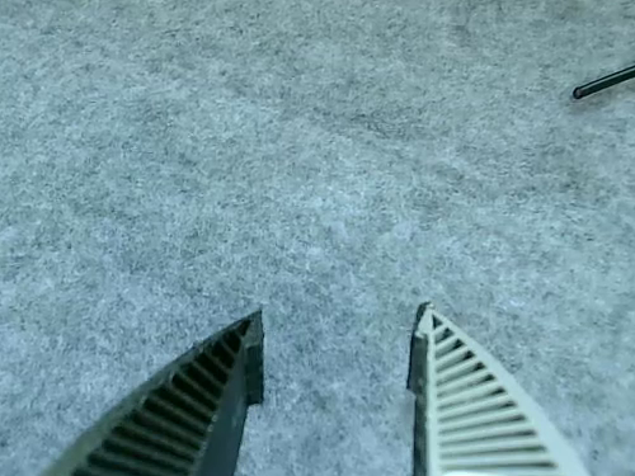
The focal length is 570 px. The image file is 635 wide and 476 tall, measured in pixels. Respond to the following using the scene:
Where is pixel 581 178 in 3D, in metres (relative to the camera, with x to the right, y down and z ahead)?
(0.082, -0.019, 0.183)

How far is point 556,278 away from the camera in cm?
16.9

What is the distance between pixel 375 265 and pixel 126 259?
8.2 cm

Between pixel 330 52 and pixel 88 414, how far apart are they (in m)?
0.152

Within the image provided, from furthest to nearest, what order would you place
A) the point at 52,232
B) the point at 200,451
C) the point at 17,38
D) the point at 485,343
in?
the point at 17,38 → the point at 52,232 → the point at 485,343 → the point at 200,451

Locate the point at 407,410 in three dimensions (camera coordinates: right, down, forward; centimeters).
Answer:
(2.4, 4.7, 15.6)

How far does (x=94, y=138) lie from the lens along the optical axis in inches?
8.39

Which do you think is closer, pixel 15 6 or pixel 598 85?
pixel 598 85

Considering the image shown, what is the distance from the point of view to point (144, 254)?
0.187 m

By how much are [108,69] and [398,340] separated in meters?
0.159

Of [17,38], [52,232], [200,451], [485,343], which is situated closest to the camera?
[200,451]

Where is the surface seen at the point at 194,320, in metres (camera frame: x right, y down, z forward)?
(-0.038, 0.025, 0.174)

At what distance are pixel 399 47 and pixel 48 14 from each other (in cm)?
15.5

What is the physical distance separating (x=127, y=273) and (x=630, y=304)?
5.93 inches

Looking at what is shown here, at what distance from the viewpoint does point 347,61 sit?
21.7 cm

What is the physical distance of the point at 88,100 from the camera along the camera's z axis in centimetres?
22.3

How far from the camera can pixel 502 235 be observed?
0.177 m

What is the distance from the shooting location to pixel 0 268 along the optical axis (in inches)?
7.50

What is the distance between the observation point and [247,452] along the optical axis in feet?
0.506

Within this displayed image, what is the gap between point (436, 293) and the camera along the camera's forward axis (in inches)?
6.70

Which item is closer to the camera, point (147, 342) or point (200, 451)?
point (200, 451)

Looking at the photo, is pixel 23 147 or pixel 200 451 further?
pixel 23 147

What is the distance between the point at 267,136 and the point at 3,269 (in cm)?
10.1
